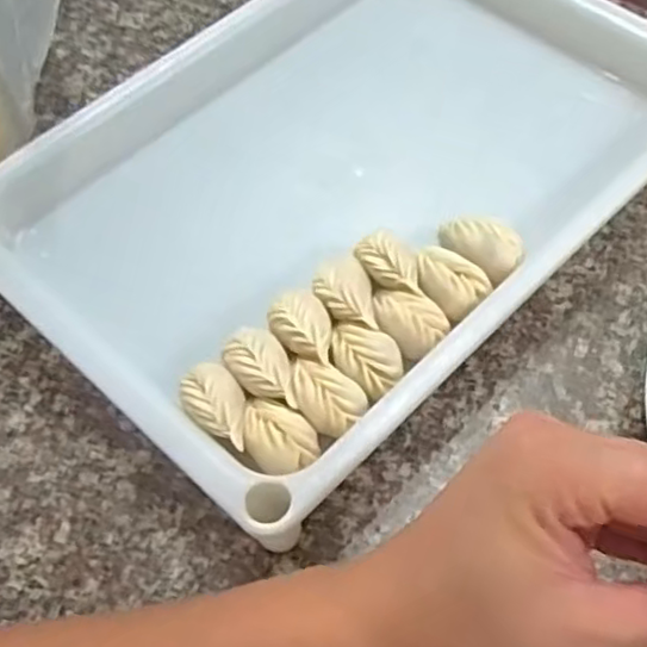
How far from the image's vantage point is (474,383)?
15.55 inches

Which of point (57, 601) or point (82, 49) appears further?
point (82, 49)

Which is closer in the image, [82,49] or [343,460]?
[343,460]

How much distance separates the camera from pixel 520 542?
0.23 metres

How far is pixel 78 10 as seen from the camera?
0.58 m

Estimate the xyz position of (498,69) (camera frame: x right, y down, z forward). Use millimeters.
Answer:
(110, -156, 498)

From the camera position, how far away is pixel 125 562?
35.3 centimetres

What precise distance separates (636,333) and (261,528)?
22.7 centimetres

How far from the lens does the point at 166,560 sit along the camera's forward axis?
1.158 feet

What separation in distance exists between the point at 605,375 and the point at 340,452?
0.15 metres

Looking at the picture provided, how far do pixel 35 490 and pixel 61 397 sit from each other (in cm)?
5.2

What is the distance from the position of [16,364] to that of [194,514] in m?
0.13

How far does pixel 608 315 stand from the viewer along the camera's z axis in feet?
1.35

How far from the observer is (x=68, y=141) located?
44.4 centimetres

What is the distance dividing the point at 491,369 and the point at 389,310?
7.1 cm

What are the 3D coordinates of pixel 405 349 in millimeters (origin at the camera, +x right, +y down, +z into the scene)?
(39, 13, 363)

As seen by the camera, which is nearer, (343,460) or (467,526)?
(467,526)

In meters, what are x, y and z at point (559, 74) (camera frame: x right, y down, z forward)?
(0.146, -0.152, 0.490)

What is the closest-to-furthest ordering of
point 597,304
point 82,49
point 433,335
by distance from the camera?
point 433,335, point 597,304, point 82,49

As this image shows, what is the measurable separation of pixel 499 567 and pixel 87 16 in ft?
1.66

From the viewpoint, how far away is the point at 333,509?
36.1 cm

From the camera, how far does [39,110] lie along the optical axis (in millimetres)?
525

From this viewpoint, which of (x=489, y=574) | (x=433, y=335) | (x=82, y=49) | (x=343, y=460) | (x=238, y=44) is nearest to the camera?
(x=489, y=574)
